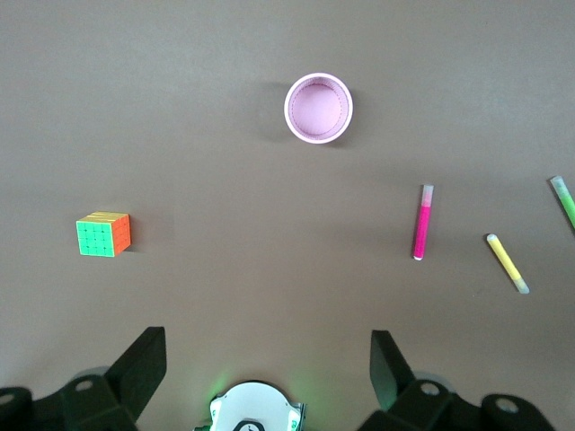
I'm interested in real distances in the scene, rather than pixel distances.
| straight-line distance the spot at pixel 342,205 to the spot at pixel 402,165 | 11.7 centimetres. |
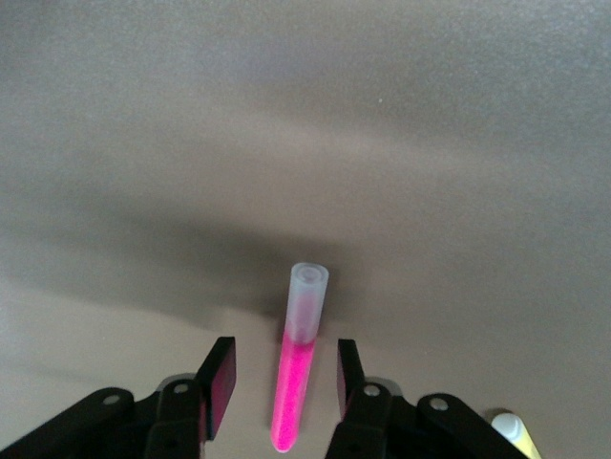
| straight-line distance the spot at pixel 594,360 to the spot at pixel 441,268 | 9.6 centimetres. |
